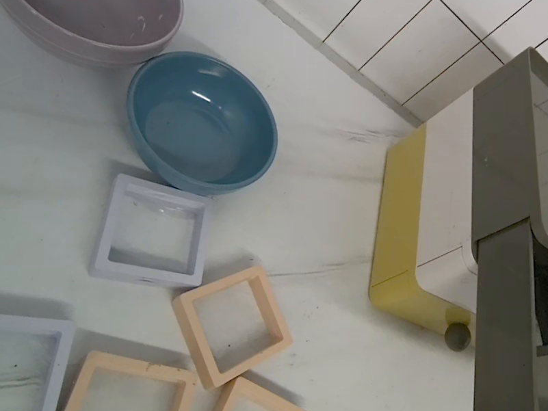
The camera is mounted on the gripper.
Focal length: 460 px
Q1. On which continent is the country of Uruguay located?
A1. Uruguay is located in South America.

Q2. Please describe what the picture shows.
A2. The picture shows two bowls, several square open frames in pale purple and peach, and a yellow and white object on a light surface beside a tiled area, with part of a grey device at the right edge.

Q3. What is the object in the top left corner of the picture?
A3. It is a pale mauve bowl, partly cut off by the edge of the picture.

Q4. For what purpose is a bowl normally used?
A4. Holding food or liquids

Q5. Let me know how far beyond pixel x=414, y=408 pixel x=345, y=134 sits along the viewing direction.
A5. 90 mm.

